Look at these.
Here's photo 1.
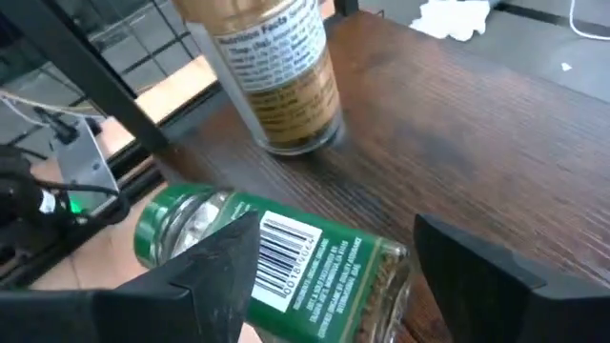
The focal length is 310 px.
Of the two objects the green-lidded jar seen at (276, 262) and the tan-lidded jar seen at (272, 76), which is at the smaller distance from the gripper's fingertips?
The green-lidded jar

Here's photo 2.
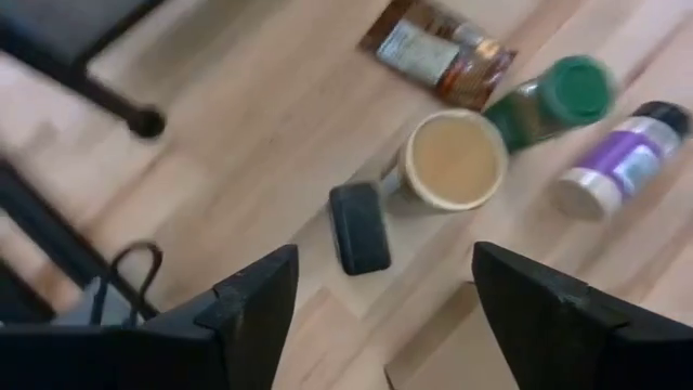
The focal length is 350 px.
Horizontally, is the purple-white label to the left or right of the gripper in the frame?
Right

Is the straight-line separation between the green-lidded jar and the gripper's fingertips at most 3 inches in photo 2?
No

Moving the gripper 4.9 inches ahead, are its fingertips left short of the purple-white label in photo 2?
Yes

